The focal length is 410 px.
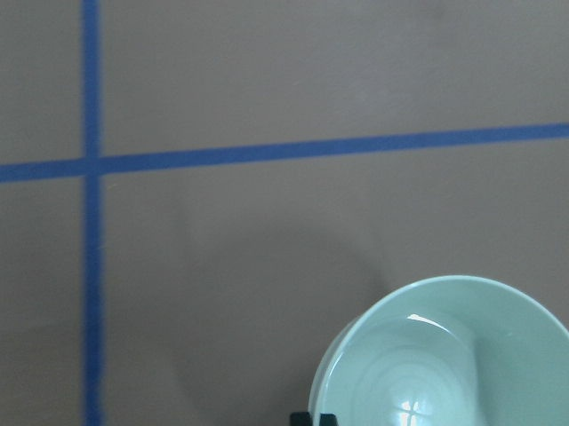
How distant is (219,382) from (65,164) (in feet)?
0.481

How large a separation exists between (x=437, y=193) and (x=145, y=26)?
20.5 cm

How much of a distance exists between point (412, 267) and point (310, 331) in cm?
7.2

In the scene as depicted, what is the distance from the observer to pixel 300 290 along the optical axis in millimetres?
235

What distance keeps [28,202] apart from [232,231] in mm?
111

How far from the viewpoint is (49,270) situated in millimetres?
219

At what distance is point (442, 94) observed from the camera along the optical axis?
268 millimetres

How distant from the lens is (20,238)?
8.65 inches

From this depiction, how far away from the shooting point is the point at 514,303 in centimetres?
17.9

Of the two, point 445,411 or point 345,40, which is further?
point 345,40

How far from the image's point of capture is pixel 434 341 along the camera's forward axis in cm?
21.1

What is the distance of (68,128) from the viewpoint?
23.2 centimetres

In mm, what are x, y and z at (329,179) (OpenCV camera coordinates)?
(27, -21, 248)

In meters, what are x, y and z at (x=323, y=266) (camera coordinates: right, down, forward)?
(0.022, 0.030, 0.239)

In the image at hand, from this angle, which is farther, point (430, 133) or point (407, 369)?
point (430, 133)

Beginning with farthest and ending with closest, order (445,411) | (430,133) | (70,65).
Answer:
(430,133) > (70,65) > (445,411)

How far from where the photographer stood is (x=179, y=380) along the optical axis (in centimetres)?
21.9

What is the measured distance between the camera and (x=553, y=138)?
0.274 metres

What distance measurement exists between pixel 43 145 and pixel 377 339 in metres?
0.209

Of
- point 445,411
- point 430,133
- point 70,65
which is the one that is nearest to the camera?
point 445,411

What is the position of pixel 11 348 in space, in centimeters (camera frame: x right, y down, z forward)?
(-14.0, 6.9, 21.1)

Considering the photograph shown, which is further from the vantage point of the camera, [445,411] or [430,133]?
[430,133]

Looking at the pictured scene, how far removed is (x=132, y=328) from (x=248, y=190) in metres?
0.099
